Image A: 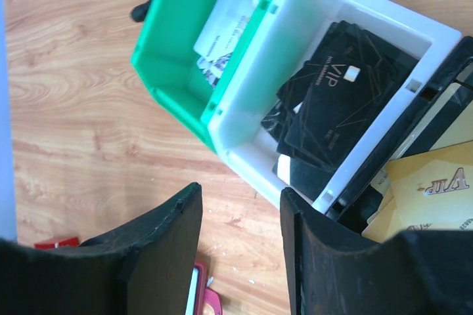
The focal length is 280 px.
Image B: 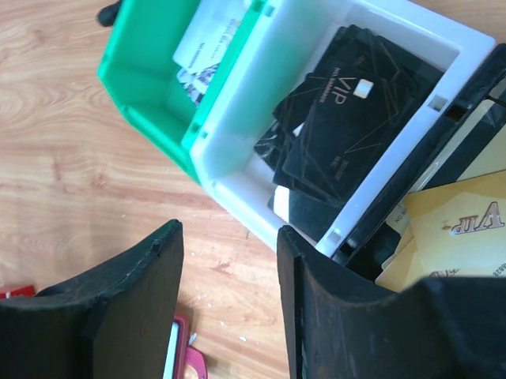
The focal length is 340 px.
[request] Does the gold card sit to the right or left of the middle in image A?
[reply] right
